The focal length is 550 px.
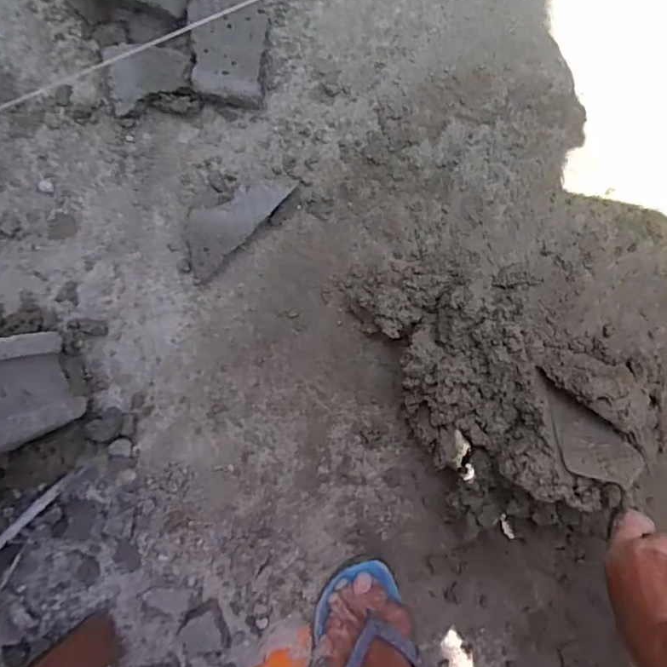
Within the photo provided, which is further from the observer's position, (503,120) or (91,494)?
(91,494)

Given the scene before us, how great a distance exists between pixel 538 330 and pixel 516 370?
0.09 meters

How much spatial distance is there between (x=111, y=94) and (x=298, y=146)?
217 millimetres

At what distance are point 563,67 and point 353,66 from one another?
248mm

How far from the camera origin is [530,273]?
0.61 metres

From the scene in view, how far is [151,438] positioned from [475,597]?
1.361 ft

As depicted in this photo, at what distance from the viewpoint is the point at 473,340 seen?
0.56 meters

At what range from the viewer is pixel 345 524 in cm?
66.5

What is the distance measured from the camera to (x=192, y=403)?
680 mm

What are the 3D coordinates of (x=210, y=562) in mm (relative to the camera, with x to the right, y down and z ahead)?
(-129, 255, 697)

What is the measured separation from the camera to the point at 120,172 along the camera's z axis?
0.67 meters

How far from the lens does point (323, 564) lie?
0.67 meters

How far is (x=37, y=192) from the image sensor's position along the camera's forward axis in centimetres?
68.6

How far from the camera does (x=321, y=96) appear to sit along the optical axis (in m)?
0.62

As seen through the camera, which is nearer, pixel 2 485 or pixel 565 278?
pixel 565 278

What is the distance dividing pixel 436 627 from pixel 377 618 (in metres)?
0.09

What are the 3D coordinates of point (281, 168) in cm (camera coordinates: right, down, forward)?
(-5.5, -19.5, 64.1)

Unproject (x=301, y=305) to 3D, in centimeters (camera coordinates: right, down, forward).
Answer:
(-3.0, -3.6, 65.2)

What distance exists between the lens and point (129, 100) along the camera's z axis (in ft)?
2.11

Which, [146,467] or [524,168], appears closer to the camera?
[524,168]

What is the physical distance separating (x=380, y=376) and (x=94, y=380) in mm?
322
